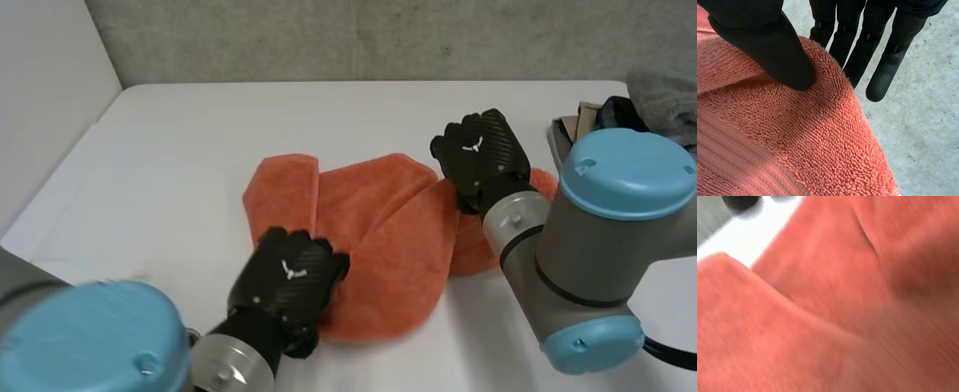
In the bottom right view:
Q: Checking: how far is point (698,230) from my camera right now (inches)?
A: It's roughly 29.3 inches from the lens.
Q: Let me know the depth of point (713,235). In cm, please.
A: Around 74.4 centimetres.
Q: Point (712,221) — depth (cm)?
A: 75.1 centimetres.
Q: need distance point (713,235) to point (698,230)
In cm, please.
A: About 3.1 centimetres.
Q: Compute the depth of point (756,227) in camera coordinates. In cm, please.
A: 60.7 centimetres, roughly.
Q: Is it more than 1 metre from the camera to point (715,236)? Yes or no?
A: no
